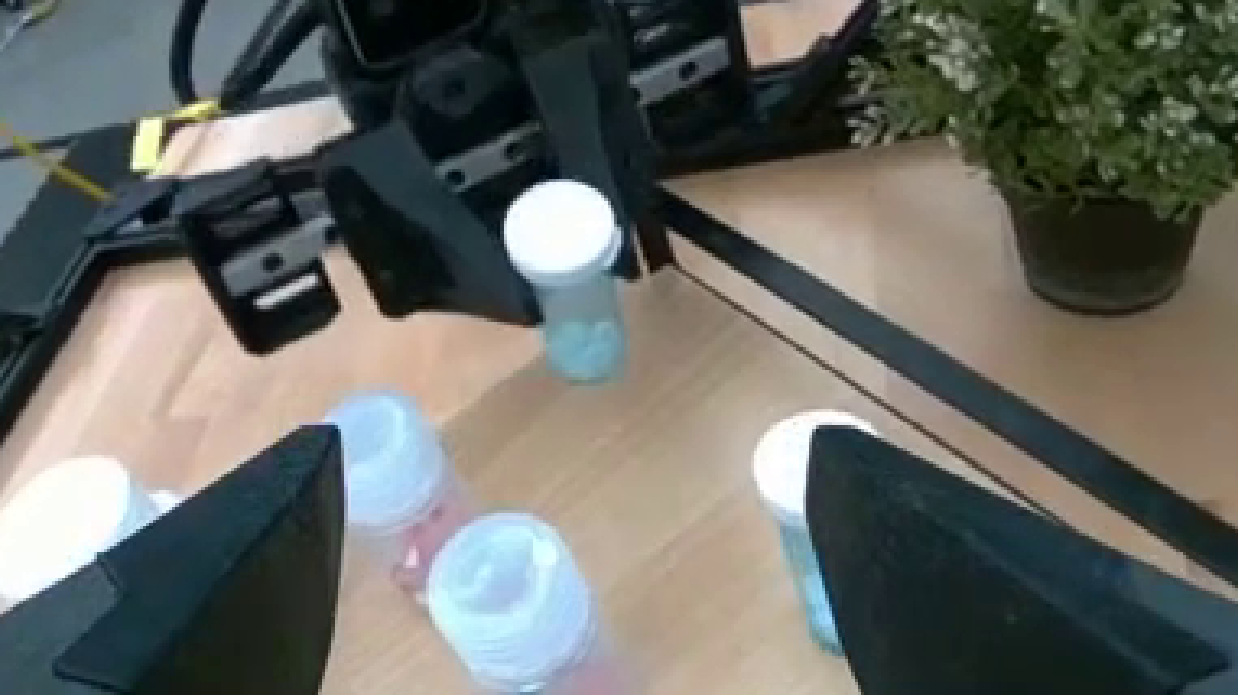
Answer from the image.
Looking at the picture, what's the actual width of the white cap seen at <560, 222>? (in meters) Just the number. 0.026
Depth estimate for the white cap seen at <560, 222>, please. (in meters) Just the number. 0.257
